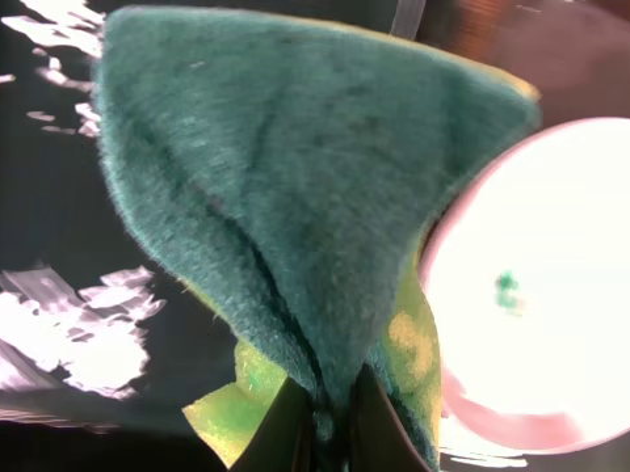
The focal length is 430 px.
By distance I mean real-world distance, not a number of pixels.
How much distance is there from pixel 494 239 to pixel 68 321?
214mm

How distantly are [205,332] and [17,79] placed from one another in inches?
5.31

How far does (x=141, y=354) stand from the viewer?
0.214 meters

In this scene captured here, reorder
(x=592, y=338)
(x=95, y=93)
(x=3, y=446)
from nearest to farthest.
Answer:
(x=95, y=93) → (x=3, y=446) → (x=592, y=338)

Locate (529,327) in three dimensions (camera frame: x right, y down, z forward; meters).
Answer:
(0.122, 0.052, 0.234)

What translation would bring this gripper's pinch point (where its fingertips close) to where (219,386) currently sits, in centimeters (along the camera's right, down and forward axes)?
(-5.3, 4.4, 12.8)

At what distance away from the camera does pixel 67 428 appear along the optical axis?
22.0 centimetres

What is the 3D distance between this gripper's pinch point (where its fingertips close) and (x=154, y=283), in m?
0.137

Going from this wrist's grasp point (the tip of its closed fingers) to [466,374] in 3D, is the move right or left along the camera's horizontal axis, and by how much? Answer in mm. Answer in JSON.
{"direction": "right", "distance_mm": 83}

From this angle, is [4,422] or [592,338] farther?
[592,338]

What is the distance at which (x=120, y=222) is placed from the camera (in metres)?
0.196

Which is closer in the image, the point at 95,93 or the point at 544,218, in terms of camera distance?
the point at 95,93

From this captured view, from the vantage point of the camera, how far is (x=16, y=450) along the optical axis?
0.206 meters

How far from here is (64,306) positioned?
20.3 cm

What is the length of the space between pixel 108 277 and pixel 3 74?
9.3 centimetres

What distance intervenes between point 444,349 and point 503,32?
162mm

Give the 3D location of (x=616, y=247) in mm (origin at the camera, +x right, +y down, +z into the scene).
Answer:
(167, 6, 226)

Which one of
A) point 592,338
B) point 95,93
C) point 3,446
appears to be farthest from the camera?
point 592,338

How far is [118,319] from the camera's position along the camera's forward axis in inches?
8.19

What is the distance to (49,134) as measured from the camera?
0.602 feet

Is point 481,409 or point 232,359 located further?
point 481,409

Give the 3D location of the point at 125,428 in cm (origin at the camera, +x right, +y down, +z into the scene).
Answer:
(-9.8, 9.9, 22.3)

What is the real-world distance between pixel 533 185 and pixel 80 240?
0.723 feet

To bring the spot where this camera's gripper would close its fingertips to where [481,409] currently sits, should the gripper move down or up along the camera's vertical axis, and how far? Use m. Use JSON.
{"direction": "down", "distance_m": 0.067}

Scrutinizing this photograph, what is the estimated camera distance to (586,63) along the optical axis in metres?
0.201

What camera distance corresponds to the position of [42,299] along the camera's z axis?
201 mm
